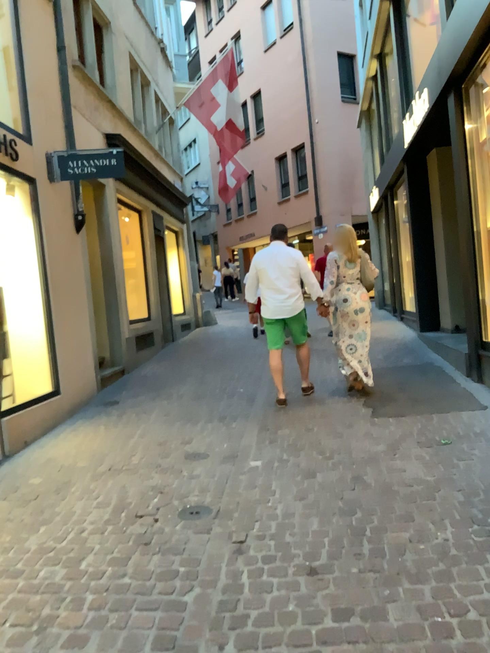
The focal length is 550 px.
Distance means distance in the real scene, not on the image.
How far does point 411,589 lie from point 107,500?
1899mm

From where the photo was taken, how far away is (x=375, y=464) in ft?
11.6

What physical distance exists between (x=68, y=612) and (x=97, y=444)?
89.6 inches

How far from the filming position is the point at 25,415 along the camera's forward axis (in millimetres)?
4727

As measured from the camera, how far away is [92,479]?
3.70 metres

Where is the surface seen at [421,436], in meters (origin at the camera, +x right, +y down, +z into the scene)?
(1.27, 0.84, 3.94)

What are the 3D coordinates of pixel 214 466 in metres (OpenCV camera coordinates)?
(-0.21, 1.03, 3.81)

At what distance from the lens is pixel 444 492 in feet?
9.88

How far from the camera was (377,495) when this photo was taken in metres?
3.08

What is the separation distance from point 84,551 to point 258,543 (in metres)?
0.88

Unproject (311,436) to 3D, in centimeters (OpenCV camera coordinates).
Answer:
(53, 91, 426)

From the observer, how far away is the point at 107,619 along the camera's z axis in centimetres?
221

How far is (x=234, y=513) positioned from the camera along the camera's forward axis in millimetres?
3068

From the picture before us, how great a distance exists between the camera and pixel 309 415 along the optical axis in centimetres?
482

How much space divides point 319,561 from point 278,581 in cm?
23

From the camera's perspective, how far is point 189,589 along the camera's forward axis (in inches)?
93.7
